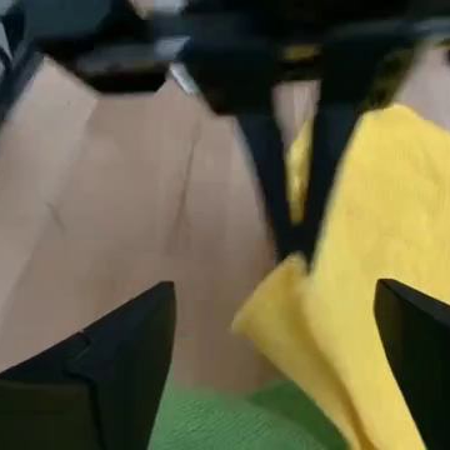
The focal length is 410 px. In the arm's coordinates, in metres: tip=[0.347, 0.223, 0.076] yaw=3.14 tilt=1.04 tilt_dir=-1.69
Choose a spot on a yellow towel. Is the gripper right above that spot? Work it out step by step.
Yellow towel: at (446, 213)
Spot straight below the gripper: (221, 389)
Offset right in the picture: about 0.156 m
Offset up in the picture: about 0.127 m
Picture right, in the arm's axes = (cos(yaw), sin(yaw)) = (cos(3.14), sin(3.14)) = (-1.000, 0.002)
Picture up, in the arm's axes = (-sin(yaw), cos(yaw)) = (-0.002, -1.000)
Move = offset right * picture right + offset up * picture up = 0.156 * (-1.000, 0.002) + 0.127 * (-0.002, -1.000) = (-0.156, -0.127) m
New position = tip + move = (0.347, 0.223) + (-0.156, -0.127) = (0.191, 0.096) m
Length of the move = sqrt((-0.156)^2 + (-0.127)^2) = 0.201 m
Lined up (within 0.02 m)? 0.201 >= 0.02, so no
